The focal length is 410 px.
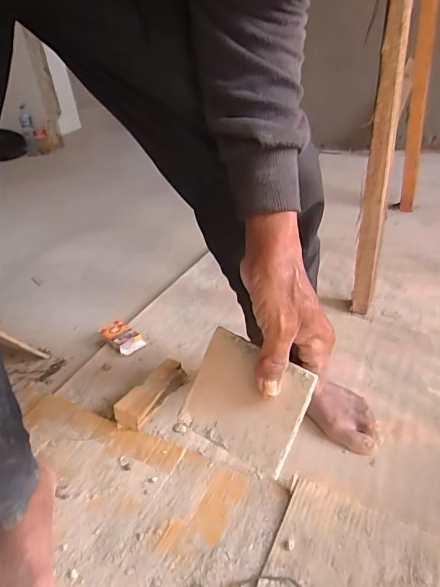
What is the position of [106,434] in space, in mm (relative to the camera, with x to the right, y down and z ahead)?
(-187, 231, 679)

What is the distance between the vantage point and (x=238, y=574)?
48.4cm

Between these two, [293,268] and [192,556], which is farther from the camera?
[192,556]

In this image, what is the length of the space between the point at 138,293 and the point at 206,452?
55.1 cm

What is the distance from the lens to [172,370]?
29.74 inches

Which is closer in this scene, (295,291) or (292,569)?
(295,291)

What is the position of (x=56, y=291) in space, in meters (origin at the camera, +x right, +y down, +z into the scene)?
(-0.488, -0.007, 1.232)

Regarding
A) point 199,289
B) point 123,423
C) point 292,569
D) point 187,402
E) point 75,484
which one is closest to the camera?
point 187,402

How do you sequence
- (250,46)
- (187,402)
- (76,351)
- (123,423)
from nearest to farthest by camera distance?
(250,46)
(187,402)
(123,423)
(76,351)

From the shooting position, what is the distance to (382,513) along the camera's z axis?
0.521m

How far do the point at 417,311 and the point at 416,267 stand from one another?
7.84 inches

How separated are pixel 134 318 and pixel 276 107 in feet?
2.328

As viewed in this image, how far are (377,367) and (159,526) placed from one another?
465 mm

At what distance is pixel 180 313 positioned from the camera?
3.165 ft

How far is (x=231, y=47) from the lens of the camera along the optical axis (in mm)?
319

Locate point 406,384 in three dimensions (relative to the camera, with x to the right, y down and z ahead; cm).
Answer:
(32.1, 15.7, 71.3)

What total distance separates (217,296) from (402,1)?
2.128 ft

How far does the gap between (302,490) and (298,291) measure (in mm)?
352

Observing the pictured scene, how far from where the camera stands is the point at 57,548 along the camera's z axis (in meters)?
0.530

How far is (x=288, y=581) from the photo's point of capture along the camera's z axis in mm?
467

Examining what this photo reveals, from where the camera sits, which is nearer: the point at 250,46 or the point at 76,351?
the point at 250,46

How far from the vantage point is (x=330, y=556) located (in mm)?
486

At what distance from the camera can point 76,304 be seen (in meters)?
1.142
